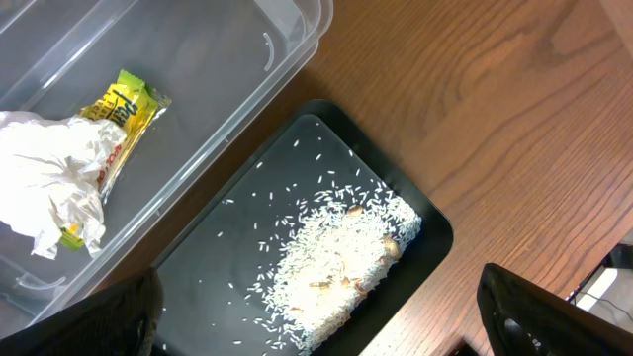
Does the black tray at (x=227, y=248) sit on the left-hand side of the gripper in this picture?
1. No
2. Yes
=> 2
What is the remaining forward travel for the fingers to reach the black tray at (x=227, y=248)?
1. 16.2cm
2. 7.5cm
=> 1
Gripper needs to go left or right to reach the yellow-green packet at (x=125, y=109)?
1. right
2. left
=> 2
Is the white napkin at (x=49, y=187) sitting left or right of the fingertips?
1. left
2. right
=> 1
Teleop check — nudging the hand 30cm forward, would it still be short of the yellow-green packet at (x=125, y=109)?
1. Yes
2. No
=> 2
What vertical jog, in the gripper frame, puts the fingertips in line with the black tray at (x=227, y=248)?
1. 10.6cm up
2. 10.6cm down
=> 2
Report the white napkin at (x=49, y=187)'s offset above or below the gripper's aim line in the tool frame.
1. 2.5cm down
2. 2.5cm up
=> 1
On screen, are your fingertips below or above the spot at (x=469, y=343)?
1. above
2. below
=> 1
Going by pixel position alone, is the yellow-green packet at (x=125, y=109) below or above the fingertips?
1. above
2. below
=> 1
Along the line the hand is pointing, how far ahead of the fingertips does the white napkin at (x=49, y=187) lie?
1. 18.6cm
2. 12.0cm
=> 2
